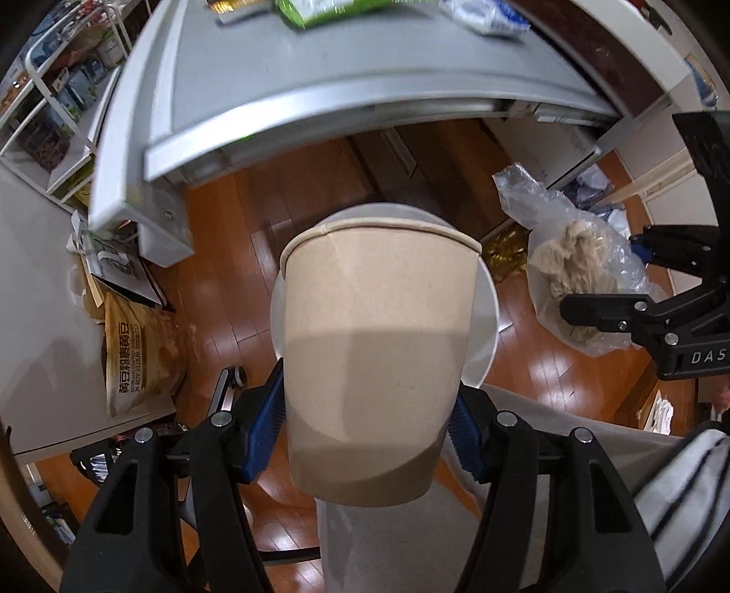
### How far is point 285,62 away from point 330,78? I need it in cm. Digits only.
3.1

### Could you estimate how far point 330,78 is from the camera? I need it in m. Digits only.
0.102

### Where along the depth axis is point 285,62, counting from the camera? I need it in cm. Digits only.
10.3

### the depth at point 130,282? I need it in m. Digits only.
0.533

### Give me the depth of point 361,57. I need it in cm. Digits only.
10.8

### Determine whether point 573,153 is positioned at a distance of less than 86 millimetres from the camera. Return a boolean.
False

